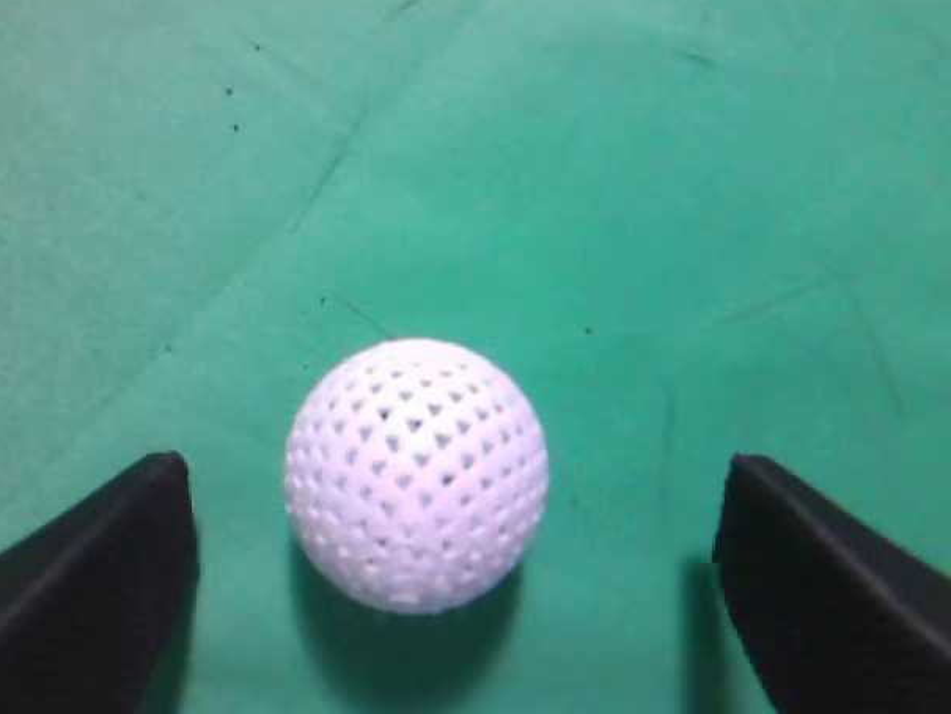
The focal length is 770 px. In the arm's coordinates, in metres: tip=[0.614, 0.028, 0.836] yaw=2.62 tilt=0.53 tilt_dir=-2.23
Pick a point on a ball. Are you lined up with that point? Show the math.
Ball: pixel (418, 472)
Spot straight below the gripper: (462, 514)
Gap right in the picture ≈ -0.008 m
Gap up in the picture ≈ 0.007 m
Picture right, in the arm's axes = (cos(yaw), sin(yaw)) = (cos(2.62), sin(2.62)) = (-0.867, 0.498)
Picture up, in the arm's axes = (-sin(yaw), cos(yaw)) = (-0.498, -0.867)
Move = gap right * picture right + gap up * picture up = -0.008 * (-0.867, 0.498) + 0.007 * (-0.498, -0.867) = (0.003, -0.010) m
Target = tip + move = (0.614, 0.028) + (0.003, -0.010) = (0.617, 0.018) m
Length of the move = sqrt(0.003^2 + (-0.010)^2) = 0.010 m
Lined up (within 0.02 m)? 0.010 < 0.02, so yes
